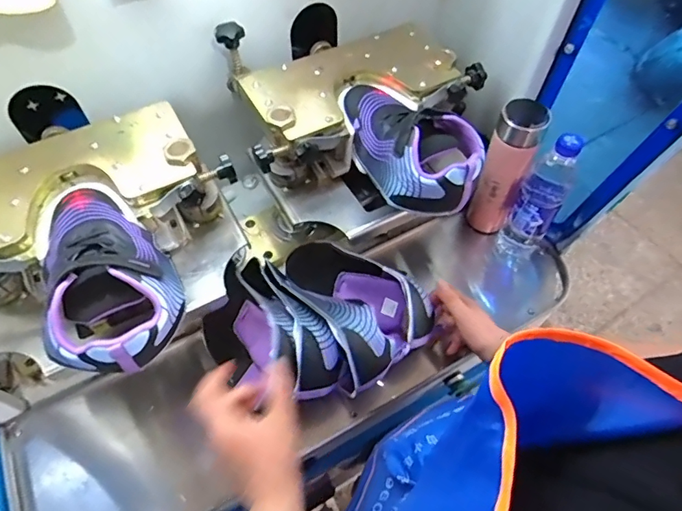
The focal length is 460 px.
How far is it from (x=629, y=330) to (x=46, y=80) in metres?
1.768

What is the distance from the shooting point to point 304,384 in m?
0.546

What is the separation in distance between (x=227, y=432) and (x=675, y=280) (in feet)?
6.010

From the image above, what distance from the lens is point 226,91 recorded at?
2.323 ft

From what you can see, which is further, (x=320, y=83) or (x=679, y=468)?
(x=320, y=83)

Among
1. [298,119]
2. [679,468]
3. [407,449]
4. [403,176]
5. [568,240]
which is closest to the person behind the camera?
[679,468]

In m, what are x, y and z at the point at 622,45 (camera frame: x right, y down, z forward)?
(1.449, -1.081, 2.380)

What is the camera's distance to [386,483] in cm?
39.5

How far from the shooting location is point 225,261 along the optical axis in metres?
0.592

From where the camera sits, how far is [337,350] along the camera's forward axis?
560 mm

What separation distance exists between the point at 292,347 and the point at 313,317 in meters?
0.046

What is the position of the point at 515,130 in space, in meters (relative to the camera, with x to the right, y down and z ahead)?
(0.229, -0.165, 0.607)

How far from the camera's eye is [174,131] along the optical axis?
0.569 metres

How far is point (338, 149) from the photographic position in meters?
0.634

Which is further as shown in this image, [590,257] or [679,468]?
[590,257]

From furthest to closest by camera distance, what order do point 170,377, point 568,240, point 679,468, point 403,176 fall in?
1. point 170,377
2. point 568,240
3. point 403,176
4. point 679,468

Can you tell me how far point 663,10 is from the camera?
217.3cm

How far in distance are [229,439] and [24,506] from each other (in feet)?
1.081

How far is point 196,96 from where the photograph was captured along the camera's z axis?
726mm

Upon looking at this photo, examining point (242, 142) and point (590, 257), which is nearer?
point (242, 142)

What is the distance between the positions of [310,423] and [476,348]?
250 millimetres

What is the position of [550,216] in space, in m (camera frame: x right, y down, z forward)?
(0.306, -0.057, 0.675)

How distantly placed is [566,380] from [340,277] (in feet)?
1.311
